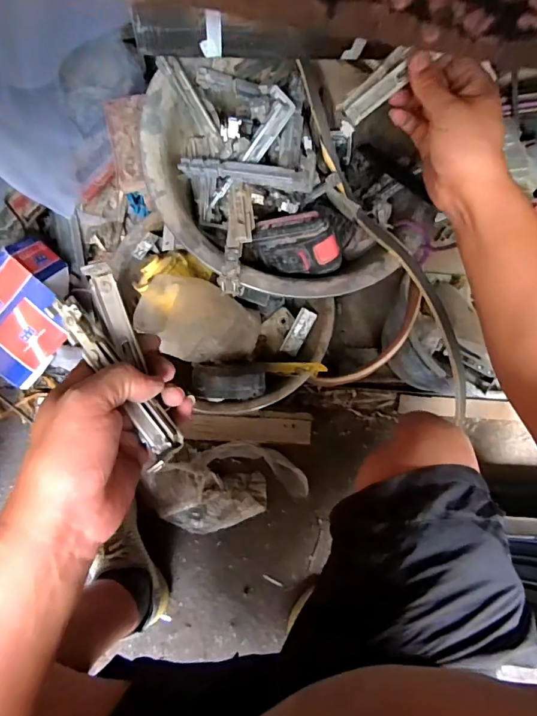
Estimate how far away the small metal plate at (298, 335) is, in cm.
79.3
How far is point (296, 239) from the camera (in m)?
0.505
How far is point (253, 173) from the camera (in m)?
0.532
